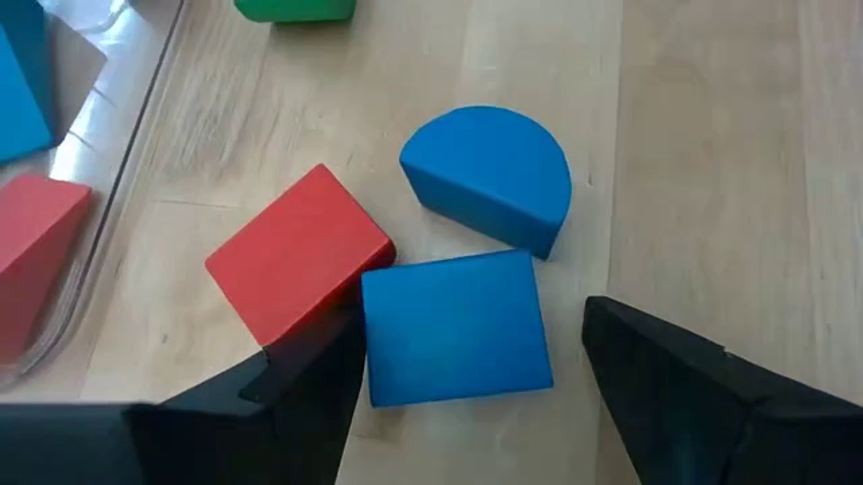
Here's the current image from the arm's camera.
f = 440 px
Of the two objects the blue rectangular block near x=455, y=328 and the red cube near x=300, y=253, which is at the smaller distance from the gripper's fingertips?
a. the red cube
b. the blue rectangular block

b.

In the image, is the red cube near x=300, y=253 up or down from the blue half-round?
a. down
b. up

a.

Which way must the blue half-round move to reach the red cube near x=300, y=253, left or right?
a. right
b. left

b.

